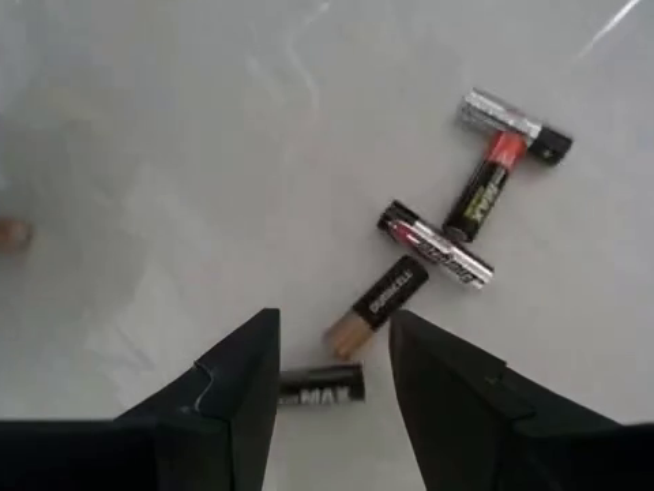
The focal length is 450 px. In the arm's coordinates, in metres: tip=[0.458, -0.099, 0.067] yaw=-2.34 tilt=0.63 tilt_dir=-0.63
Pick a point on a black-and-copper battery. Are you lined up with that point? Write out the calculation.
Black-and-copper battery: at (324, 386)
Where the gripper would land if it went straight down: (335, 339)
Offset right in the image ≈ -0.004 m
Offset up in the image ≈ -0.018 m
Image right, in the arm's axes = (cos(yaw), sin(yaw)) = (cos(-2.34), sin(-2.34)) = (-0.696, -0.718)
Image up, in the arm's axes = (-sin(yaw), cos(yaw)) = (0.718, -0.696)
Move = offset right * image right + offset up * image up = -0.004 * (-0.696, -0.718) + (-0.018) * (0.718, -0.696) = (-0.010, 0.015) m
Target = tip + move = (0.458, -0.099) + (-0.010, 0.015) = (0.448, -0.084) m
Distance to move = sqrt((-0.010)^2 + 0.015^2) = 0.018 m
Lined up (within 0.02 m)? 0.018 < 0.02, so yes
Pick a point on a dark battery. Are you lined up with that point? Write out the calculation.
Dark battery: at (480, 195)
Where the gripper would land if it went straight down: (335, 339)
Offset right in the image ≈ 0.060 m
Offset up in the image ≈ 0.057 m
Image right, in the arm's axes = (cos(yaw), sin(yaw)) = (cos(-2.34), sin(-2.34)) = (-0.696, -0.718)
Image up, in the arm's axes = (-sin(yaw), cos(yaw)) = (0.718, -0.696)
Move = offset right * image right + offset up * image up = 0.060 * (-0.696, -0.718) + 0.057 * (0.718, -0.696) = (-0.001, -0.083) m
Target = tip + move = (0.458, -0.099) + (-0.001, -0.083) = (0.457, -0.182) m
Distance to move = sqrt((-0.001)^2 + (-0.083)^2) = 0.083 m
Lined up (within 0.02 m)? 0.083 >= 0.02, so no
